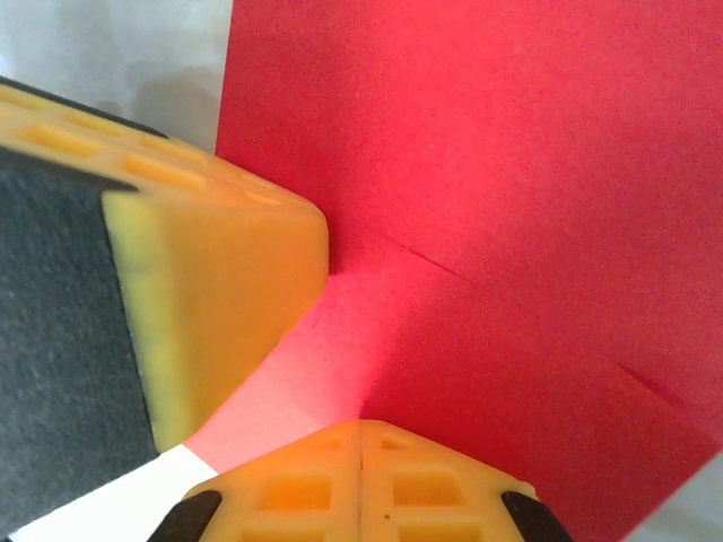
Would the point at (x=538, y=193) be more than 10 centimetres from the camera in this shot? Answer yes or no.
No.
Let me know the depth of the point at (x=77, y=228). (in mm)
Roughly 41 millimetres.
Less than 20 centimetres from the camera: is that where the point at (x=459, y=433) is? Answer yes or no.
Yes.
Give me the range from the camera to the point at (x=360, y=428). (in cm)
Roughly 8.5 centimetres.
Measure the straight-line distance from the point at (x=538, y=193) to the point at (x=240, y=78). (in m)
Roughly 0.055 metres.
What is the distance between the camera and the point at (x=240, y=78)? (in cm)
Roughly 8.0 centimetres.
